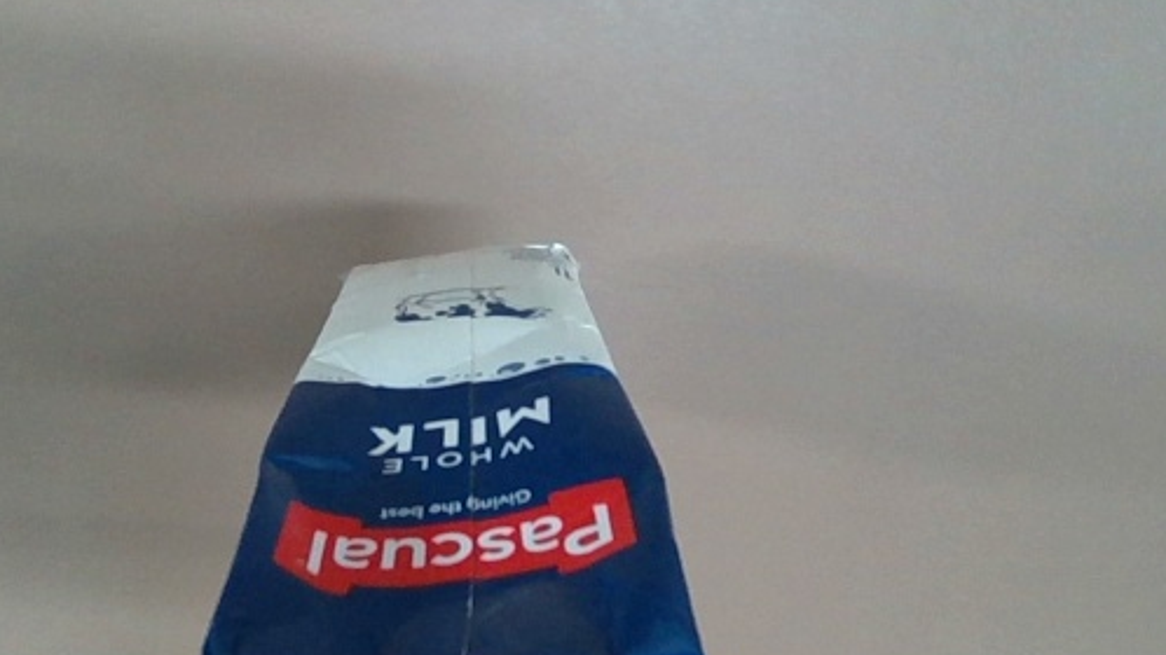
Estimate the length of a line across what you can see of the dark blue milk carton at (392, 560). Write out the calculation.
Physical span ≈ 6.8 cm
Endpoints: (224, 594), (667, 505)
Apparent span = √((667 - 224)² + (594 - 505)²) = 452 px
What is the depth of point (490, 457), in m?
0.16
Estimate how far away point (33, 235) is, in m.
0.43
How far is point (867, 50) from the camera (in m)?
0.42
